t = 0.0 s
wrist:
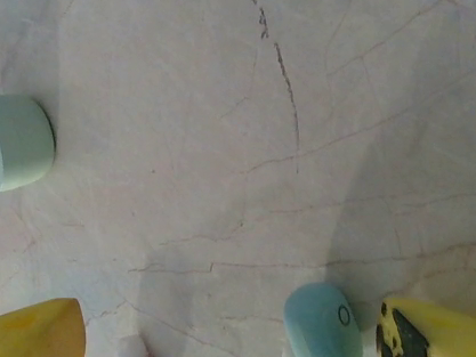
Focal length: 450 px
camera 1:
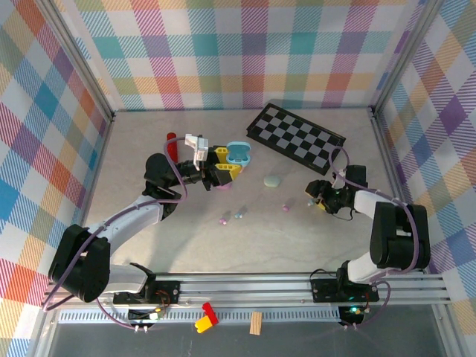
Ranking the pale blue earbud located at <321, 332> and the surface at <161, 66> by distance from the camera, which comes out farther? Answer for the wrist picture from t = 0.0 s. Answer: The surface at <161, 66>.
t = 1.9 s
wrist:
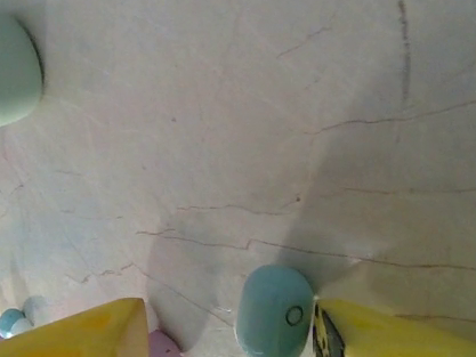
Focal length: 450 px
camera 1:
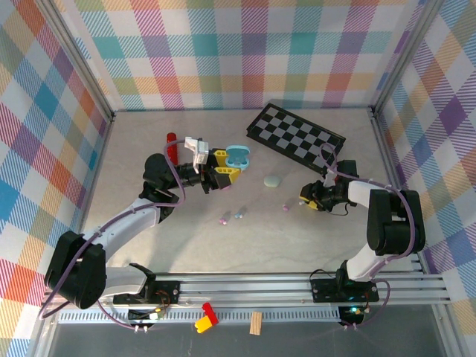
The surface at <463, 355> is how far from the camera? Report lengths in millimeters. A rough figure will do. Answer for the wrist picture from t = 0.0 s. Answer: 69 mm.
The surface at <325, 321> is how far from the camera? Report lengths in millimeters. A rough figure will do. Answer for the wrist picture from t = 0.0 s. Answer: 98 mm.
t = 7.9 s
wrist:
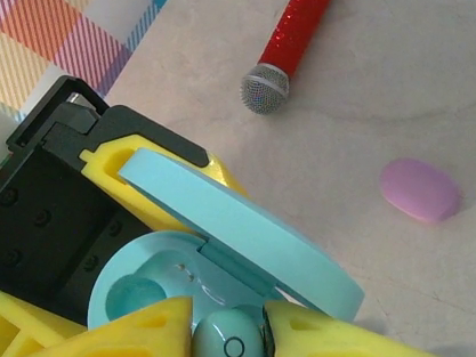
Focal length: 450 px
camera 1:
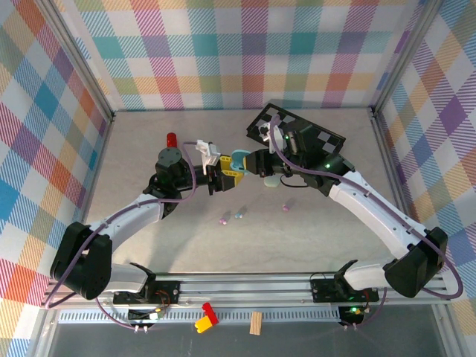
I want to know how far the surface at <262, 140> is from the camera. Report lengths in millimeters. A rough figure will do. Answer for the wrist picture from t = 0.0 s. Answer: 111 mm.
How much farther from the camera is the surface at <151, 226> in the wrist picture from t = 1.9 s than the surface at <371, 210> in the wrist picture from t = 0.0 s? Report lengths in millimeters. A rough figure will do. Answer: 41 mm.
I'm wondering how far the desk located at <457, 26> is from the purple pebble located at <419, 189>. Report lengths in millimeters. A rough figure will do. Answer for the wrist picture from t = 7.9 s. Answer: 166 mm.
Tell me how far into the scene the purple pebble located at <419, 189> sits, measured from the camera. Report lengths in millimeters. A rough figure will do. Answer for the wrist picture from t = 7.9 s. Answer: 346 mm.
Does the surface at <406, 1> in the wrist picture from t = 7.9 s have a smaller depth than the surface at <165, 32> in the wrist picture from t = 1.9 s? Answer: No.
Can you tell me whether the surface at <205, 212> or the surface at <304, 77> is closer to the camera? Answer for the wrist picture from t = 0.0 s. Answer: The surface at <304, 77>.
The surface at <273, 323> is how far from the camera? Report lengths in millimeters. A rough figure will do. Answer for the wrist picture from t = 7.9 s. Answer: 80 mm.
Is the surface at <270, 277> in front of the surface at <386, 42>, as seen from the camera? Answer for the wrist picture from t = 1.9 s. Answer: No.
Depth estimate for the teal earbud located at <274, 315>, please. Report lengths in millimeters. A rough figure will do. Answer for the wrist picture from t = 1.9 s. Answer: 94 mm.
